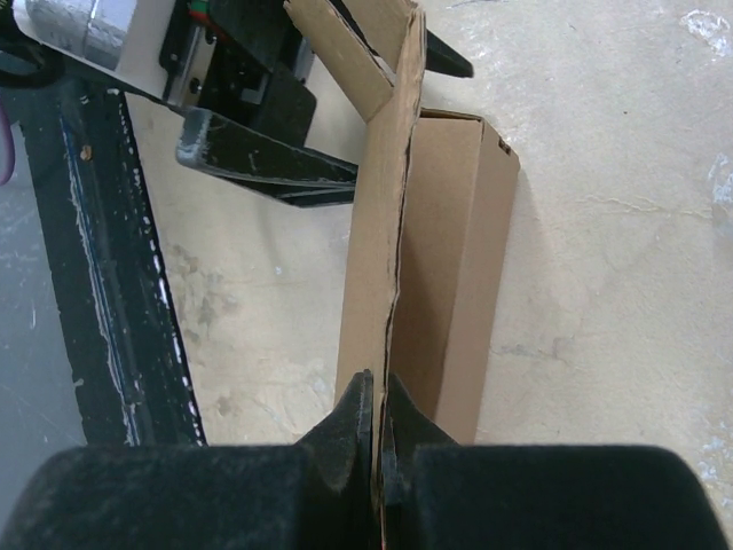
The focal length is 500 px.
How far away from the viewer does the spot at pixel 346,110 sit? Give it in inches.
About 12.7 inches from the camera.
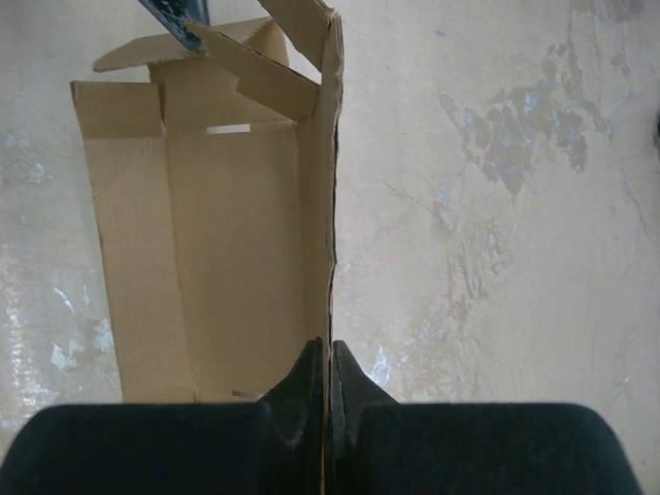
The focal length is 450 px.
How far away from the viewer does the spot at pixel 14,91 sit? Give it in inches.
About 11.4 inches from the camera.
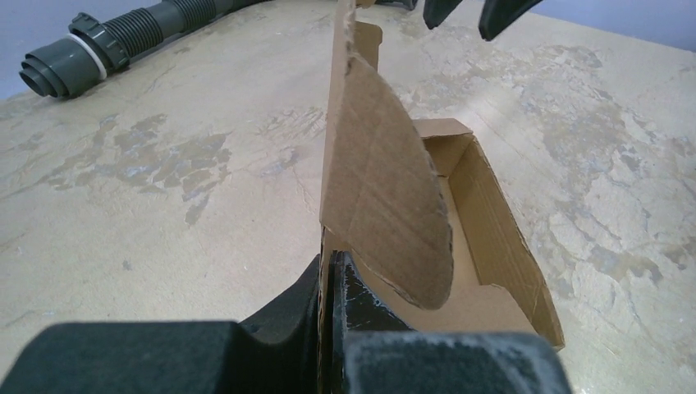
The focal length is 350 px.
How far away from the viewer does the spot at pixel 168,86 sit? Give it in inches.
About 16.8 inches from the camera.
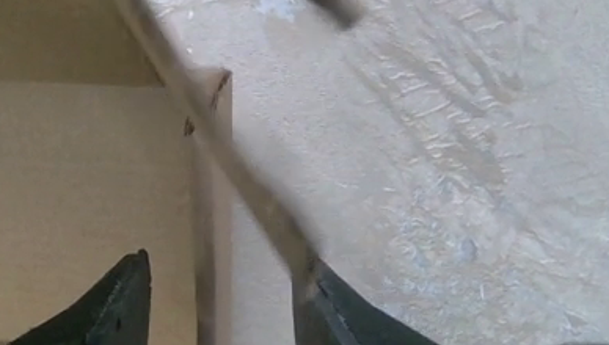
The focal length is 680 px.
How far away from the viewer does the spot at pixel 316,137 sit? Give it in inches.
About 8.8 inches from the camera.
